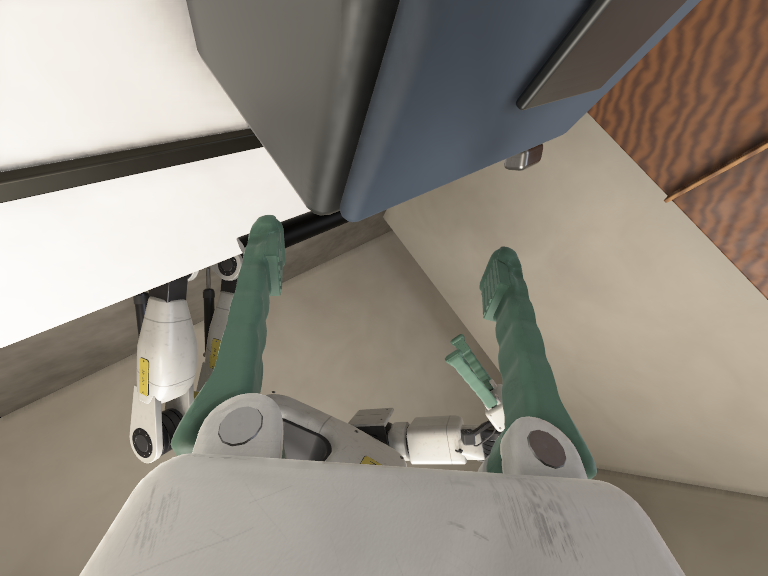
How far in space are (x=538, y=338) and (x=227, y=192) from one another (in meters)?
0.302

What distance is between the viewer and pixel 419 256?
8.281 ft

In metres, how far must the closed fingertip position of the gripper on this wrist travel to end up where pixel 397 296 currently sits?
2.699

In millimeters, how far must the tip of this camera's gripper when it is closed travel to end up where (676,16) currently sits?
237

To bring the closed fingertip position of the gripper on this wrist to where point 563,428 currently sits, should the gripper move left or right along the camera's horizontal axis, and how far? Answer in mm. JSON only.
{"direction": "right", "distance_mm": 49}

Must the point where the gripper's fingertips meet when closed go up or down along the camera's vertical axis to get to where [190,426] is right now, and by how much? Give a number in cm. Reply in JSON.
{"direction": "down", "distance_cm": 5.4}

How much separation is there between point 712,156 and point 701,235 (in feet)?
2.369

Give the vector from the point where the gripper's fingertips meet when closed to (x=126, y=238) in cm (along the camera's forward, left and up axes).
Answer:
(8.0, 23.9, 2.4)

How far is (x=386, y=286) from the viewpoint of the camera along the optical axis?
2.873 m

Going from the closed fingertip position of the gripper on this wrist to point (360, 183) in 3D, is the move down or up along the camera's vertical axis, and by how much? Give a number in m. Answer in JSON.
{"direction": "up", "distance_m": 0.024}

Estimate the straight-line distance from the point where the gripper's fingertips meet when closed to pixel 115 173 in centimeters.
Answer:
18.6

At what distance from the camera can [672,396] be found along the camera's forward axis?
1.473 m

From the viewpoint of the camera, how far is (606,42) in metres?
0.123

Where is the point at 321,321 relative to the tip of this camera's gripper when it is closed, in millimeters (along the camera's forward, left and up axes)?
(2331, 565, -323)

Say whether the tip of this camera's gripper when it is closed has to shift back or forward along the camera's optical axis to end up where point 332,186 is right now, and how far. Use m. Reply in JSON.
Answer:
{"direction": "back", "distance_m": 0.045}

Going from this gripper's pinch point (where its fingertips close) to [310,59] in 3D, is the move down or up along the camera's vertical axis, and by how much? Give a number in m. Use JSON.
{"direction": "up", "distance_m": 0.053}

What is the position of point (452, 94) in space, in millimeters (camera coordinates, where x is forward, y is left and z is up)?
(100, -25, 70)

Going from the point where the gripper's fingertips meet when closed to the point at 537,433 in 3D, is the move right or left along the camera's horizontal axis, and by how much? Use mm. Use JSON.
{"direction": "right", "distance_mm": 38}

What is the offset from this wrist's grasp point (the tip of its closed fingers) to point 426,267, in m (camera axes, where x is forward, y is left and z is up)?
(2.345, -0.383, 0.164)

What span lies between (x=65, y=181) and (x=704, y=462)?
8.364ft
